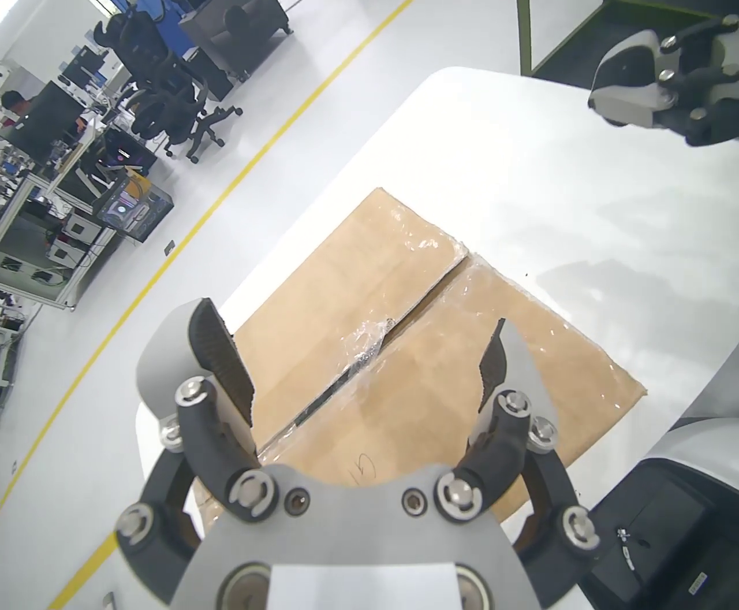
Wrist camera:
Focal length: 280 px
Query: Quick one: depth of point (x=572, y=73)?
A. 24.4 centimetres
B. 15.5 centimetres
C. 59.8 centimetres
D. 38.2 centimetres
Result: C
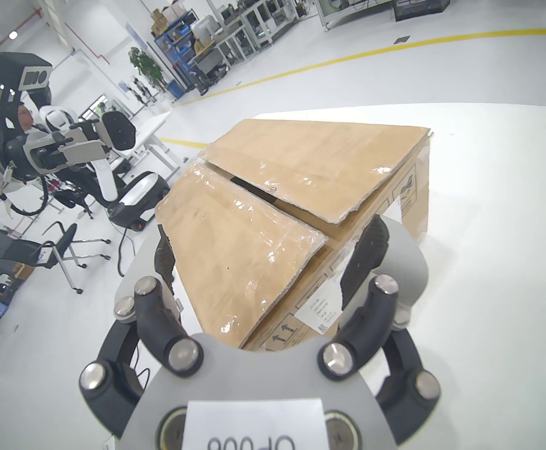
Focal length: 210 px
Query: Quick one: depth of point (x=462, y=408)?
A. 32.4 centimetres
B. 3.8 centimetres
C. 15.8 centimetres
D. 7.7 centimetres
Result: C
